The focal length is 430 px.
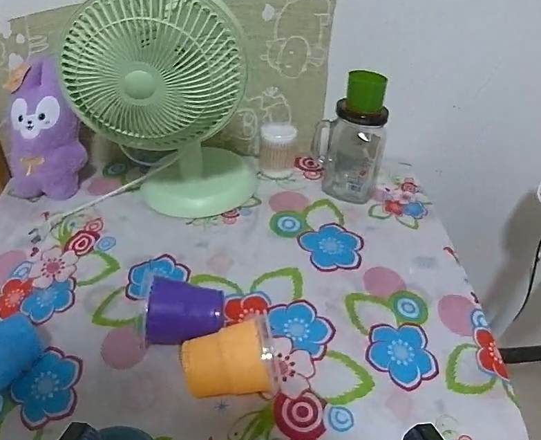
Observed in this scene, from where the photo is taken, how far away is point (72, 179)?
62.2 cm

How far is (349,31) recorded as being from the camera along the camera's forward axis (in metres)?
0.611

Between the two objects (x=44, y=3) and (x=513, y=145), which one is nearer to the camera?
(x=44, y=3)

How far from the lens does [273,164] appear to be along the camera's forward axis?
2.175 ft

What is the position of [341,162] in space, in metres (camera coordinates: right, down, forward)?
(0.099, -0.083, 0.591)

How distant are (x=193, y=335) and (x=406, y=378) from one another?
0.219 metres

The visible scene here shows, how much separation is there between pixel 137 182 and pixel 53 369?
34.6 cm

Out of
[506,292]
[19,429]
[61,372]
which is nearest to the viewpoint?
[19,429]

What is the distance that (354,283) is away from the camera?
1.630 feet

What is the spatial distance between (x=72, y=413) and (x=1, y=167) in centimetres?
52.3

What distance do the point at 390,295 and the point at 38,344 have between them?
15.64 inches

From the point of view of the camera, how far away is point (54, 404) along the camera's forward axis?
35.1cm

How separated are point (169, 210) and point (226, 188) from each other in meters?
0.086

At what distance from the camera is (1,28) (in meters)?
0.539

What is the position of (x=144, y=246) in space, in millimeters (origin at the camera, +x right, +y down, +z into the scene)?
(-164, 31, 537)

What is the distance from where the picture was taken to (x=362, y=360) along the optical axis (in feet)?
1.349

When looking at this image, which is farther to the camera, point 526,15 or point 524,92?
point 524,92

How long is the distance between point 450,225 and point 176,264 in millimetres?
601

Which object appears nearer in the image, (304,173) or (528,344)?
(304,173)

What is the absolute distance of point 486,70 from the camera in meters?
0.647

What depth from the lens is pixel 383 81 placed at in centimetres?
53.1

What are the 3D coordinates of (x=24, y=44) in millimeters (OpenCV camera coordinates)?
(-381, -306, 564)

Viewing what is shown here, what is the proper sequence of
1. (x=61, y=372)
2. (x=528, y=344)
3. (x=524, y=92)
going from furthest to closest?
(x=528, y=344) > (x=524, y=92) > (x=61, y=372)
